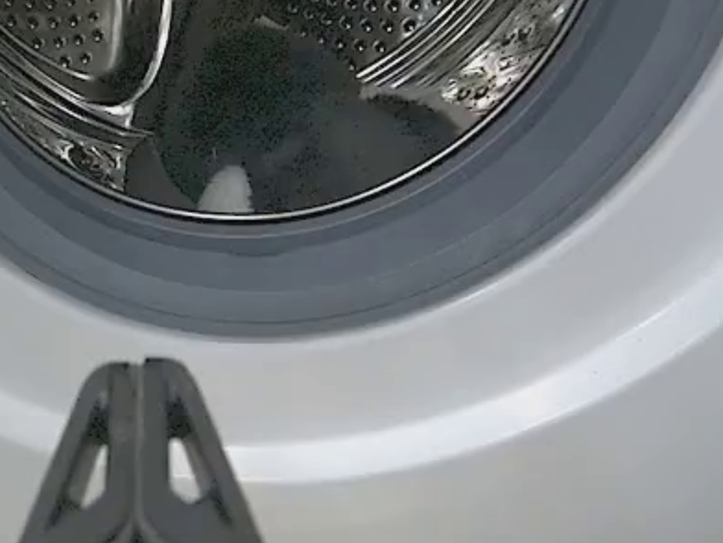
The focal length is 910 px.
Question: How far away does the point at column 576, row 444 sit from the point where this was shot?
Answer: 47.6 cm

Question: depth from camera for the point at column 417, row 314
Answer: 44.4 cm

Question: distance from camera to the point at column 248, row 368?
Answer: 44.3 cm

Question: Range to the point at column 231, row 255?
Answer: 45.2 cm

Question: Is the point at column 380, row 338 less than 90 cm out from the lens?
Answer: yes

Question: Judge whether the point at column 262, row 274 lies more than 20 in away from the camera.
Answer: no

